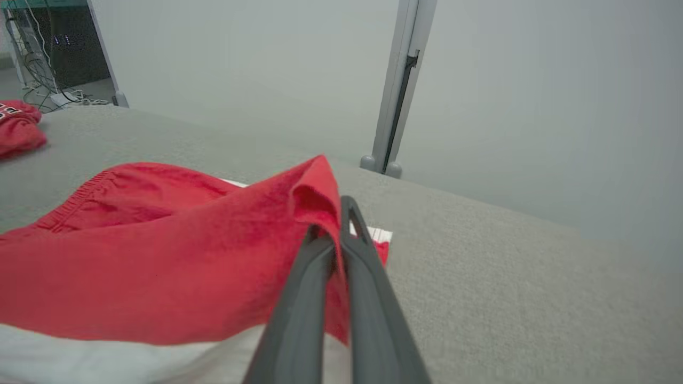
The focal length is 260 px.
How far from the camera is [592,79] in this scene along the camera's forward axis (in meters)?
0.428

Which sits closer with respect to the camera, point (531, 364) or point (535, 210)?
point (531, 364)

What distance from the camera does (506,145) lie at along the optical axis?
537 mm

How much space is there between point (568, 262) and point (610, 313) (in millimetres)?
59

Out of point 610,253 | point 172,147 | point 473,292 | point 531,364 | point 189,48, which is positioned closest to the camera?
point 531,364

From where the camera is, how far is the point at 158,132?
0.425 m

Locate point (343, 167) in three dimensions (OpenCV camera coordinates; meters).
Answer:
(0.004, -0.033, 0.395)

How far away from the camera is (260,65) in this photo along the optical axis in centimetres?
66.6

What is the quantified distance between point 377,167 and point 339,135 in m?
0.131

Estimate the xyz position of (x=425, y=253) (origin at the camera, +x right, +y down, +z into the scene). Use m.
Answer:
(0.082, 0.062, 0.252)

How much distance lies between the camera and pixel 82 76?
157.2cm

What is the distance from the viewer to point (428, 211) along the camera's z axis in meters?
0.316

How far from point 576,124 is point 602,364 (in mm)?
457

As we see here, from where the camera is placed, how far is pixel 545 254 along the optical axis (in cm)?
27.3

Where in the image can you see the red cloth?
[213, 256]

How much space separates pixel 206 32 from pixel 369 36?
0.447 meters

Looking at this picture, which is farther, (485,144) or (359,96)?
(359,96)

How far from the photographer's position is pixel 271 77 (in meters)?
0.671
